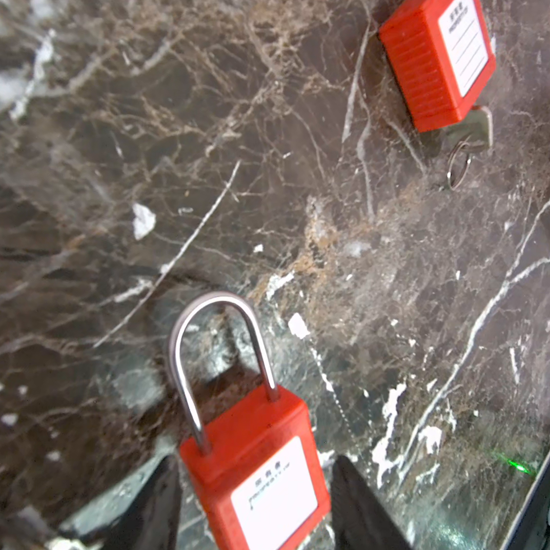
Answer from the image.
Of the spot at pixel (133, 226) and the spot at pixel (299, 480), the spot at pixel (299, 480) is higher.
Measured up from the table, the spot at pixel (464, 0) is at 21 millimetres.
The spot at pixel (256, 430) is 17 millimetres above the table.
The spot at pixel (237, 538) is 20 millimetres above the table.
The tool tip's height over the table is 25 millimetres.
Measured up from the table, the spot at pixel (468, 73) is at 21 millimetres.
